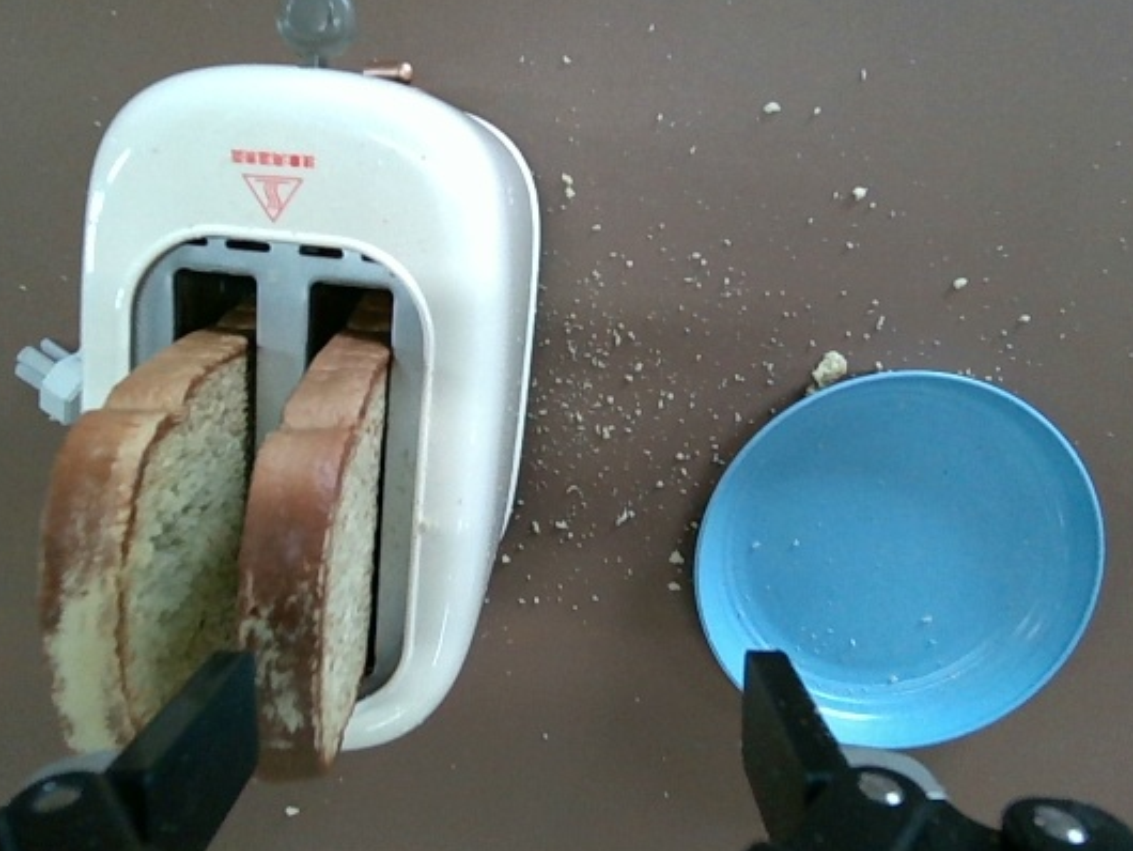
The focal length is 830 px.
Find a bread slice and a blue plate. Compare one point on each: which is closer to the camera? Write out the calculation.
Bread slice: pixel (306, 554), depth: about 18.3 cm
Blue plate: pixel (901, 537), depth: about 41.8 cm
Compare the depths: 18.3 < 41.8
Closer: bread slice
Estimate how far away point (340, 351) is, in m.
0.24
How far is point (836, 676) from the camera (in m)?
0.43
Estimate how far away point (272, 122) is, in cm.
23.2
